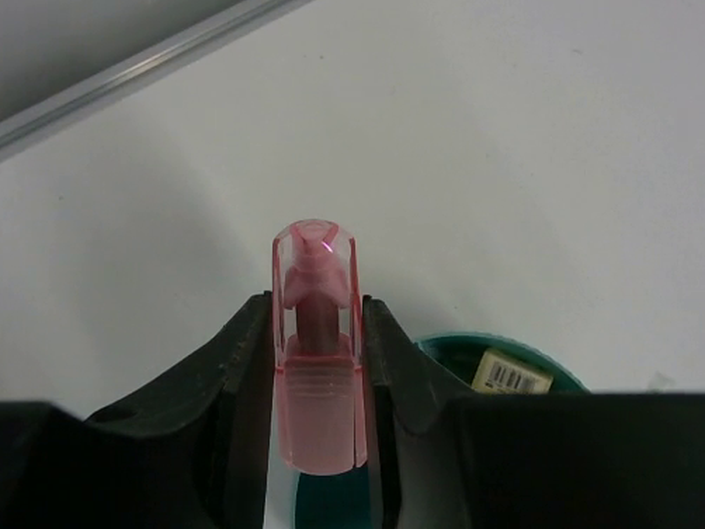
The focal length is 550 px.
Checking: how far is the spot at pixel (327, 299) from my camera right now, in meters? I'd estimate 0.151 m.
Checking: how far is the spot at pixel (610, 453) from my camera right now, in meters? I'd estimate 0.032 m.
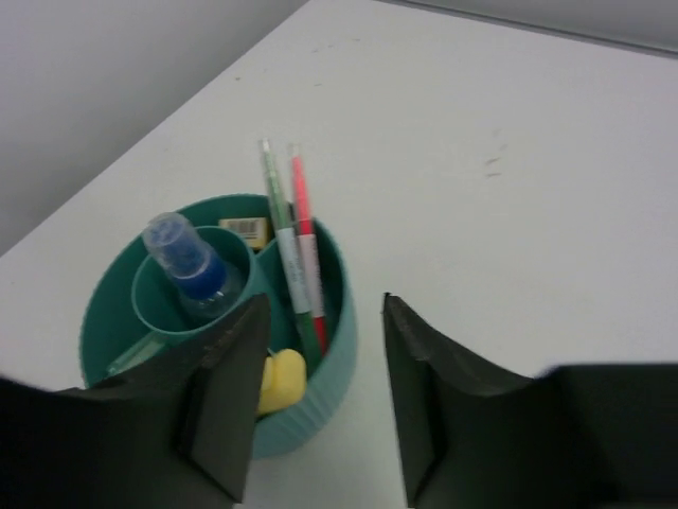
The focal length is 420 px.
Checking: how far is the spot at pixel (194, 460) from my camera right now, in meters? I'd estimate 0.076 m.
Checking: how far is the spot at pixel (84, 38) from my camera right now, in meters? I'd estimate 0.474 m.
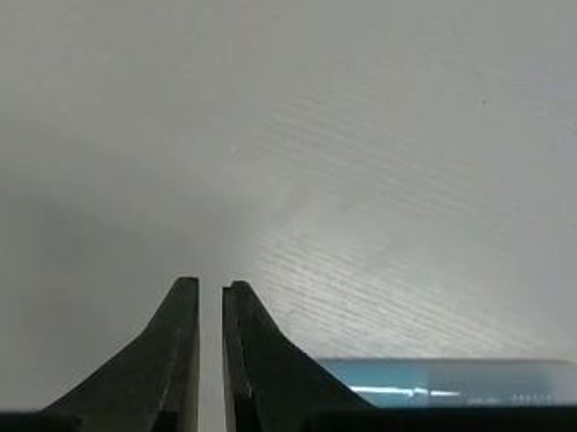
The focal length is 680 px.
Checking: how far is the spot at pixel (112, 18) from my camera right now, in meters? I'd estimate 0.297 m.
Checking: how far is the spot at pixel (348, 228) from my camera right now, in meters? I'd estimate 0.301 m.
